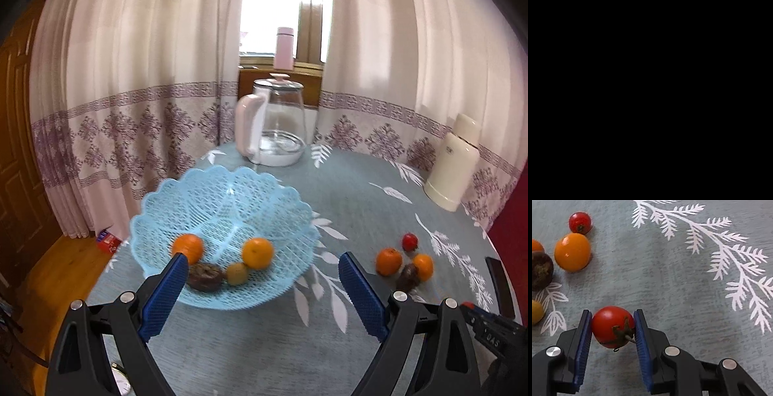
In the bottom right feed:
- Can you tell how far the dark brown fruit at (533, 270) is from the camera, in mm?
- 156 millimetres
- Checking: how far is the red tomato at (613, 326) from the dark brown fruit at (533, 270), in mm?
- 110 millimetres
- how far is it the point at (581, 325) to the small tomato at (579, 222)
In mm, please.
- 154 millimetres
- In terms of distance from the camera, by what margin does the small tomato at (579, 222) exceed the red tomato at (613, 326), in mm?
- 91 millimetres
